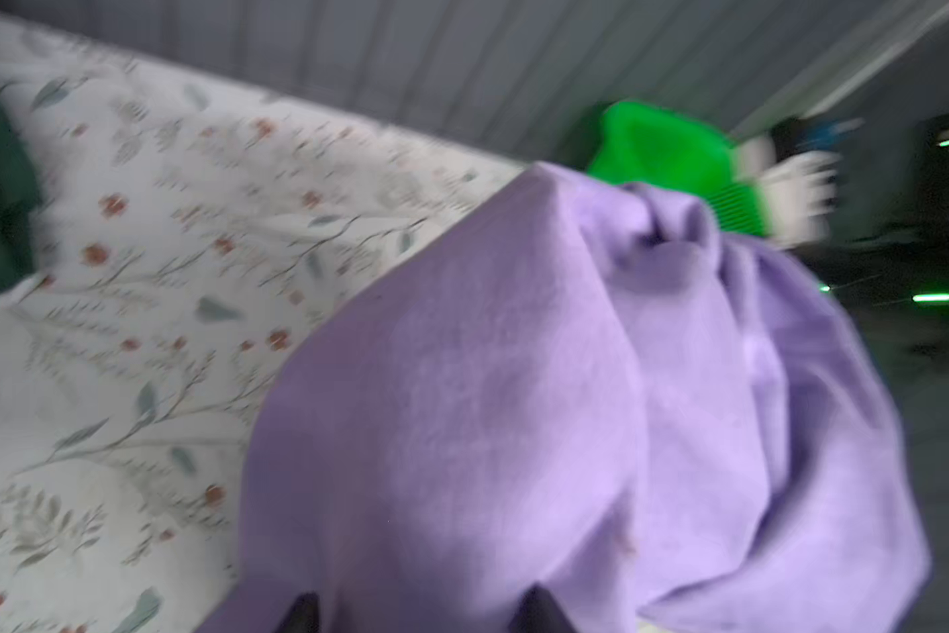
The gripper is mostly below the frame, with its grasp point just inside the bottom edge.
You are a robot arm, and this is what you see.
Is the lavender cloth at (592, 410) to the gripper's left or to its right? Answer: right
